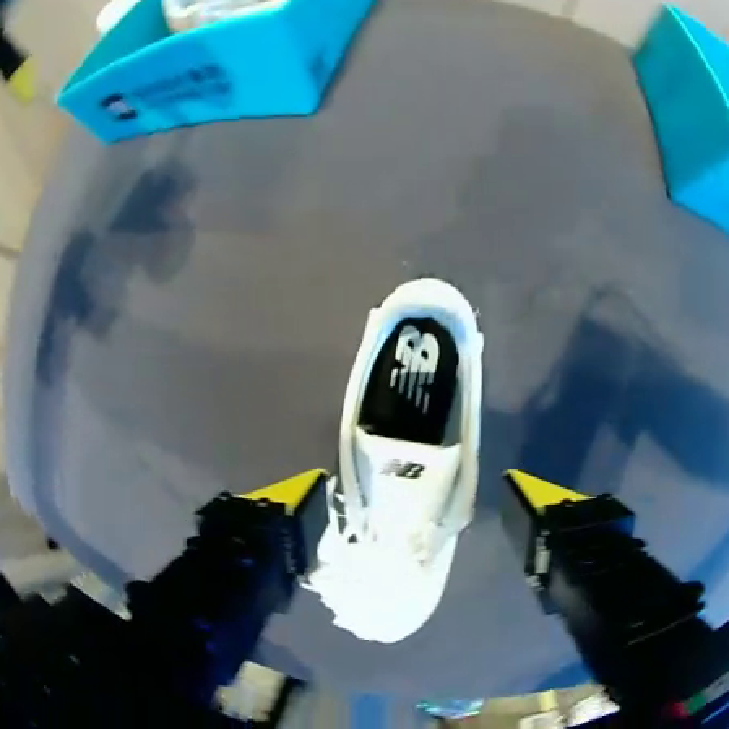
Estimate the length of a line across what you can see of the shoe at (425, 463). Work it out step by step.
True size: about 7.7 cm
Opposite edges: (339, 446), (476, 474)
Apparent size = sqrt((476 - 339)^2 + (474 - 446)^2) = 140 px
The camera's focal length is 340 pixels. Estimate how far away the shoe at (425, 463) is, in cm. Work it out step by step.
Distance from the camera = focal length * true size / apparent size = 340 * 7.7 / 140 = 18.7 cm
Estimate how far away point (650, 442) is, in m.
0.277
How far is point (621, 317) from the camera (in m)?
0.282
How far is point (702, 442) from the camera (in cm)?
27.9
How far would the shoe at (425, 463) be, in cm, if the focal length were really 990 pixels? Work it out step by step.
Distance from the camera = focal length * true size / apparent size = 990 * 7.7 / 140 = 54.5 cm
